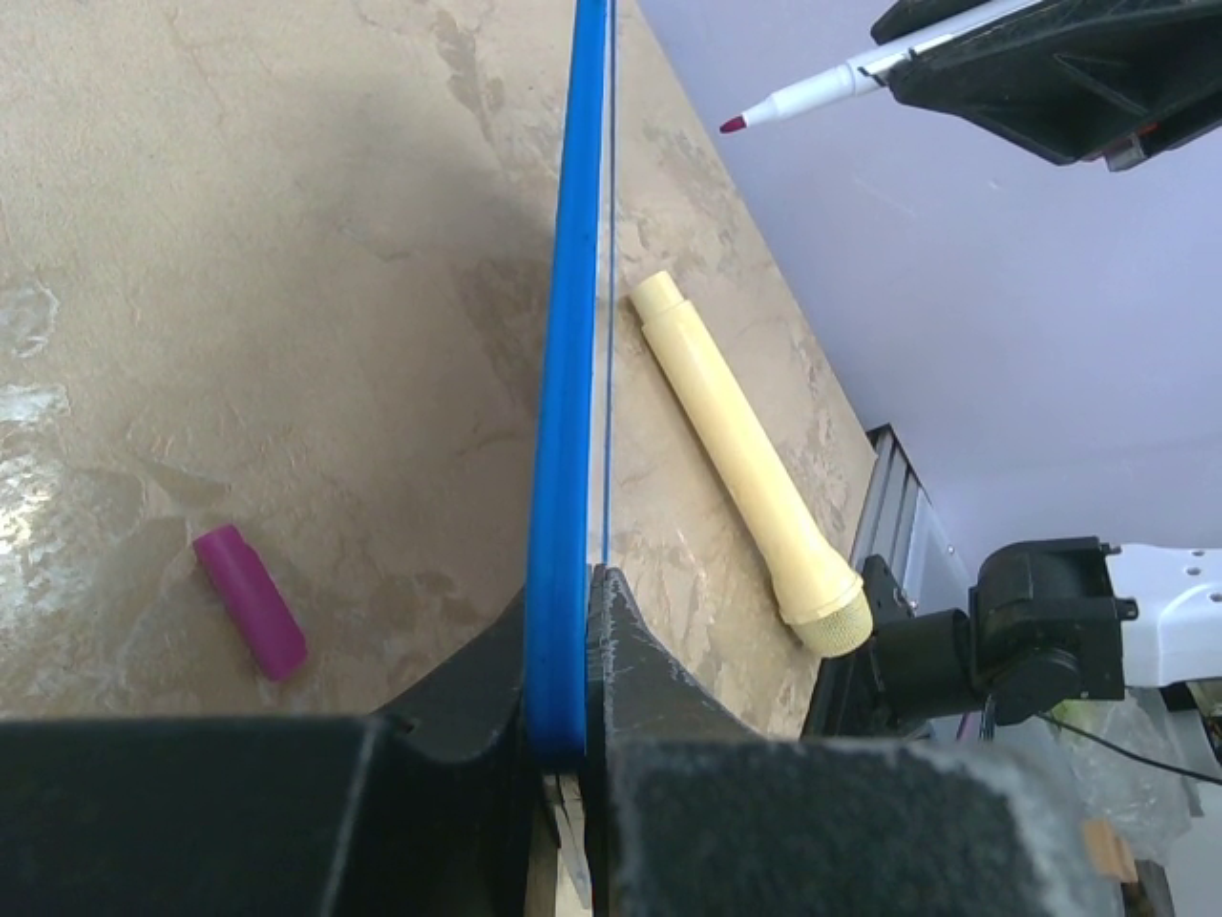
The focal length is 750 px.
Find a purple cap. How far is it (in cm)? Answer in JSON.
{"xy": [256, 606], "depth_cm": 19.1}
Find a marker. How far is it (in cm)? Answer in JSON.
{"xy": [863, 75], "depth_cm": 19.0}
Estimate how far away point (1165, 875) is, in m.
0.885
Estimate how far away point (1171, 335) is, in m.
0.585
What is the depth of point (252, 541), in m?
0.204
